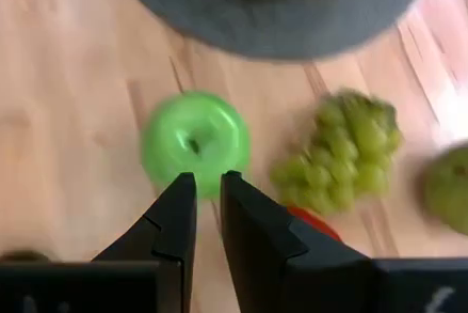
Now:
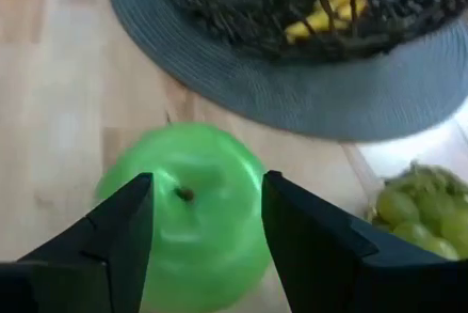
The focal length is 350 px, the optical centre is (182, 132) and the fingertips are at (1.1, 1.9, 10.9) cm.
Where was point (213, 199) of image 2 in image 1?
[212, 147]
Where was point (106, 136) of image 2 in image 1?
[130, 86]
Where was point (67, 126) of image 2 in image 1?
[101, 83]
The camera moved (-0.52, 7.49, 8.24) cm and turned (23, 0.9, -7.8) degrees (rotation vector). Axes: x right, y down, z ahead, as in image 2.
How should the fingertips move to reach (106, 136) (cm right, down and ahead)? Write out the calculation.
Match in image 1: (130, 86)
Lens distortion: small
Without the rotation = (130, 86) rotated by (-23, -0.9, 7.8) degrees = (120, 221)
Disparity in y = 221 − 136 = 85 px
Pixels from centre = 221 − 132 = 89 px
Depth = (focal length × move down − pixels from centre × move ahead) ÷ disparity = (350 × 7.49 − 89 × 8.24) ÷ 85 = (2621.5 − 733.36) ÷ 85 = 1888.14 ÷ 85 = 22.2 cm
Right of the camera = (x − centre x) × depth ÷ focal length = (106 − 182) × 22.2 ÷ 350 = -4.8 cm
Down from the camera = (y − centre y) × depth ÷ focal length = (136 − 132) × 22.2 ÷ 350 = 0.3 cm
Offset = (right, down, depth) − fingertips = (-4.8, 0.3, 22.2) − (1.1, 1.9, 10.9) = (-5.9, -1.6, 11.3) cm
Between the fingers? no
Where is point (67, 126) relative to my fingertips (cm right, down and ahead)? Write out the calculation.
Match in image 1: (101, 83)
Lens distortion: small
Without the rotation = (101, 83) rotated by (-23, -0.9, 7.8) degrees = (91, 214)
Disparity in y = 214 − 126 = 88 px
Pixels from centre = 214 − 132 = 82 px
Depth = (focal length × move down − pixels from centre × move ahead) ÷ disparity = (350 × 7.49 − 82 × 8.24) ÷ 88 = (2621.5 − 675.68) ÷ 88 = 1945.82 ÷ 88 = 22.1 cm
Right of the camera = (x − centre x) × depth ÷ focal length = (67 − 182) × 22.1 ÷ 350 = -7.3 cm
Down from the camera = (y − centre y) × depth ÷ focal length = (126 − 132) × 22.1 ÷ 350 = -0.4 cm
Offset = (right, down, depth) − fingertips = (-7.3, -0.4, 22.1) − (1.1, 1.9, 10.9) = (-8.4, -2.3, 11.2) cm
Between the fingers? no
